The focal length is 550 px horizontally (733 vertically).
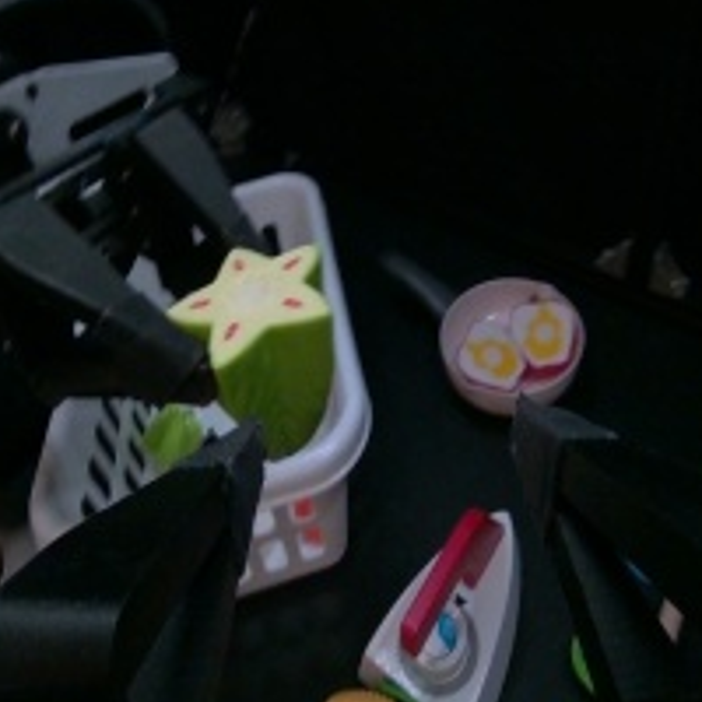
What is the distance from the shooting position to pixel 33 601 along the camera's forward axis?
0.243ft

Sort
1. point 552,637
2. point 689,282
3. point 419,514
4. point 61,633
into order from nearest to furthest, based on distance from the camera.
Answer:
point 61,633 < point 552,637 < point 419,514 < point 689,282

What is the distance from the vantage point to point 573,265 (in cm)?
54.2

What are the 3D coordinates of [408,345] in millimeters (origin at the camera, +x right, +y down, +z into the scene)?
(55, -4, 523)

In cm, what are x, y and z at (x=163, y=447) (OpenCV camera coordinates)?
(-14.8, 5.7, 43.7)

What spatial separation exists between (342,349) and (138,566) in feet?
0.904

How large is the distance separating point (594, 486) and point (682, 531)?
2.4 cm

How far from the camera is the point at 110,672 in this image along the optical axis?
70 mm

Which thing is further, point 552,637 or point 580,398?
point 580,398

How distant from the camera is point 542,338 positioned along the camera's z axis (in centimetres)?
46.4

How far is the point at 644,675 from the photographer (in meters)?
0.101

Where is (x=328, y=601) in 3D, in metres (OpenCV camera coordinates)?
(-0.015, 0.128, 0.372)

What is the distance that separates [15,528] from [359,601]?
232mm

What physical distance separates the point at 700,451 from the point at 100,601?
0.438 metres

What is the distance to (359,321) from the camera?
559mm

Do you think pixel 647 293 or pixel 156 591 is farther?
pixel 647 293

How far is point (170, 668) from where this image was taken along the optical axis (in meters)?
0.106

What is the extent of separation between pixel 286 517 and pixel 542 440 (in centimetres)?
24.0

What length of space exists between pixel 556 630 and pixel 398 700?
0.349 feet

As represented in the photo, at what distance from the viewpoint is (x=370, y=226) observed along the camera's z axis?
674 millimetres

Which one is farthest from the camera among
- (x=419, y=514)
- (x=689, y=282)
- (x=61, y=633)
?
(x=689, y=282)

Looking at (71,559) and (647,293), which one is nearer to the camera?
(71,559)

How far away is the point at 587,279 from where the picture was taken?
1.745 ft
